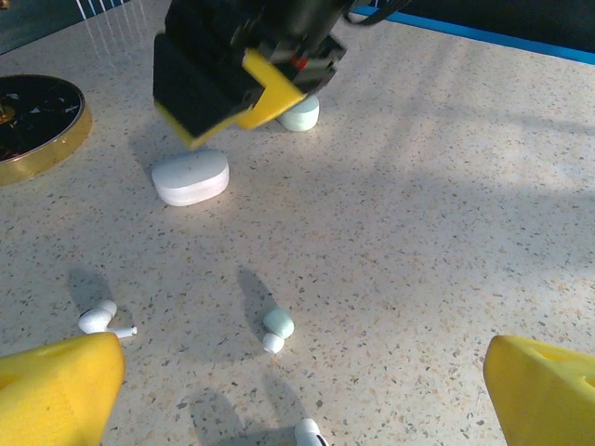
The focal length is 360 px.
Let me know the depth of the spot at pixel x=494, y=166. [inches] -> Approximately 13.1 inches.
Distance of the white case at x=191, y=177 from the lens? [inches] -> Approximately 10.8 inches.
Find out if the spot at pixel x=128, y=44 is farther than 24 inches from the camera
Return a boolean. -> False
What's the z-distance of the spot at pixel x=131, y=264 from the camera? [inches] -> Approximately 9.9 inches.
